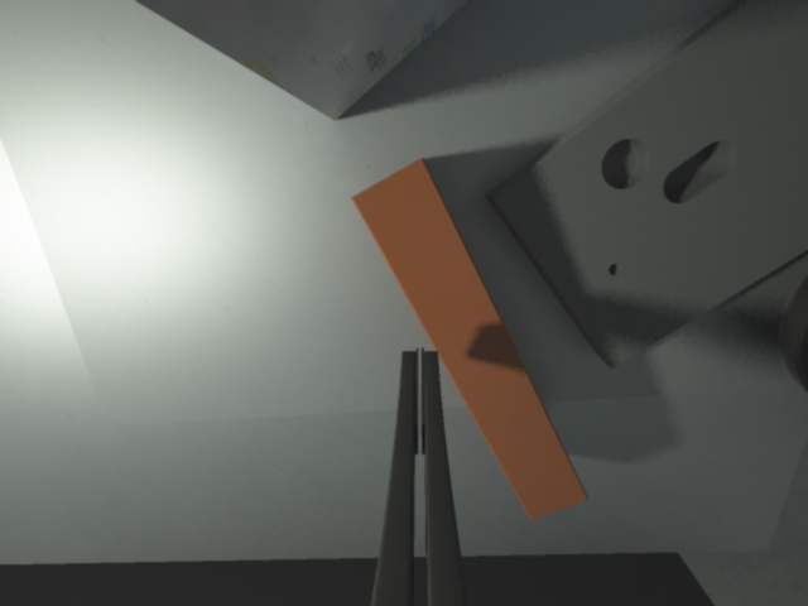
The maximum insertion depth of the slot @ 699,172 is 2 centimetres.
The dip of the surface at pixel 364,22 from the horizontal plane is 90 deg.
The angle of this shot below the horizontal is 71 deg.
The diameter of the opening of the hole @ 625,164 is 2 centimetres.
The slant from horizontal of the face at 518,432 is 0 deg.
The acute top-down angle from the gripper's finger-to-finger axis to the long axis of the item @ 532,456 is 63 deg.
